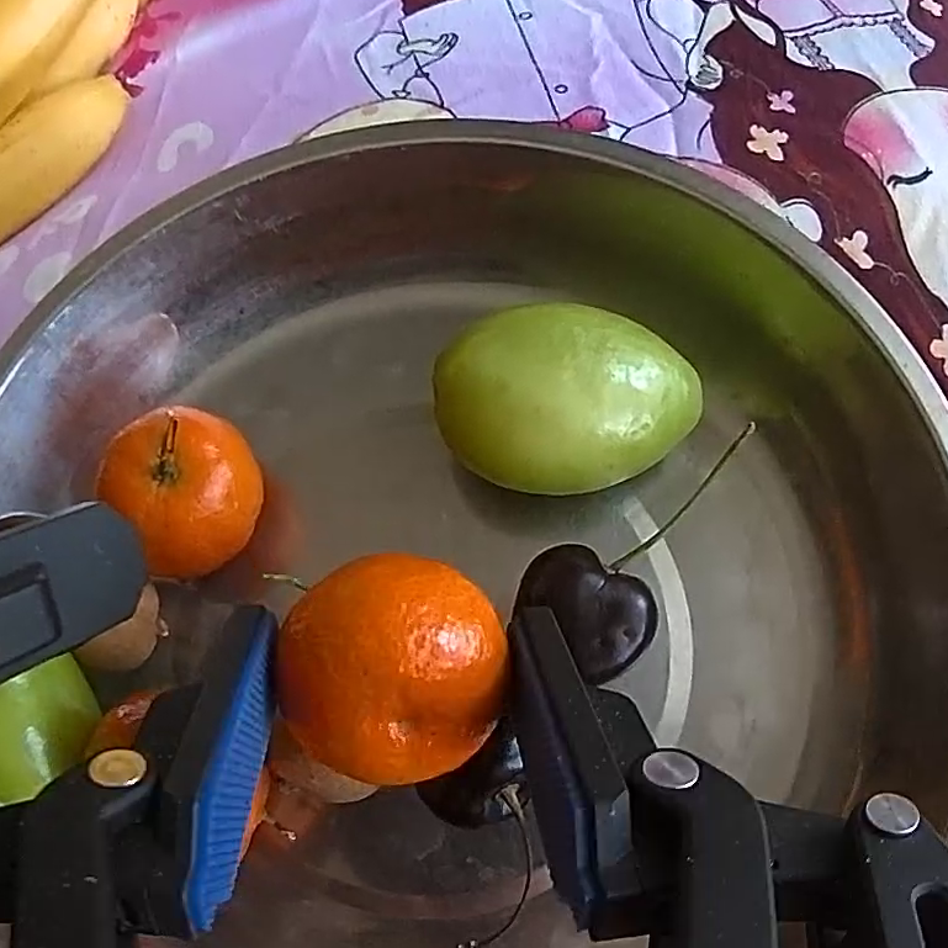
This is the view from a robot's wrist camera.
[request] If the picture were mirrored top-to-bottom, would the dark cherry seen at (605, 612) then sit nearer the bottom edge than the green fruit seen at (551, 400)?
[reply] No.
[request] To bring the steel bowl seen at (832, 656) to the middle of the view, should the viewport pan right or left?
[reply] Right.
